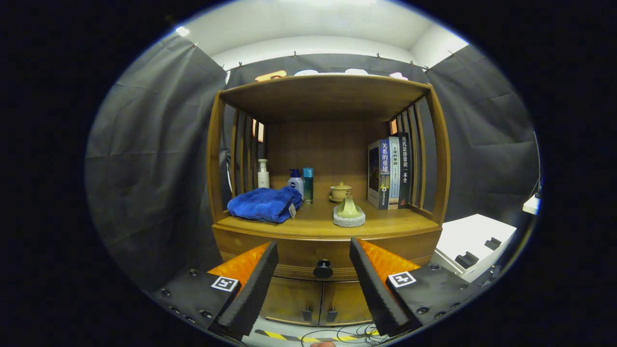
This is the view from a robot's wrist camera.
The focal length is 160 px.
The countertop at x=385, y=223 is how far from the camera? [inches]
13.6 in.

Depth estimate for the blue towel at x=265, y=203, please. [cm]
37.7 cm.

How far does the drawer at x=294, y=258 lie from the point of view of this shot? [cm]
30.3 cm.

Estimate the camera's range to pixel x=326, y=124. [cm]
65.0 cm.

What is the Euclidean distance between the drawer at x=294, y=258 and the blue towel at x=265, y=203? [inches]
6.6 in.

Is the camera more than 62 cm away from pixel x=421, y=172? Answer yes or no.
No.

